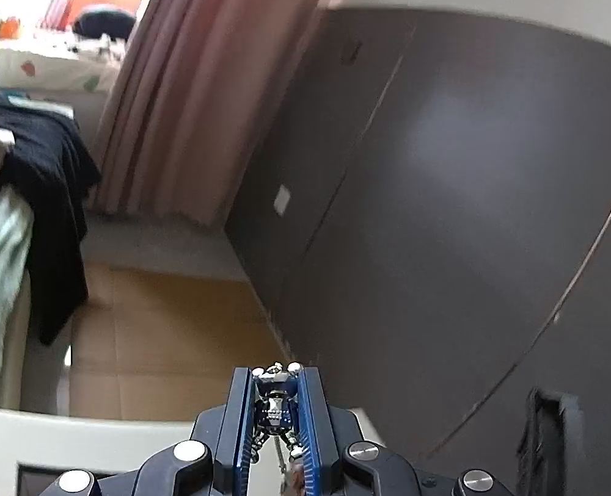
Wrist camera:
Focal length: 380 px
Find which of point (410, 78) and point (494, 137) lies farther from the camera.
Point (410, 78)

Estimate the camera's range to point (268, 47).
134.6 cm

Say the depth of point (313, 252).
118.4 cm

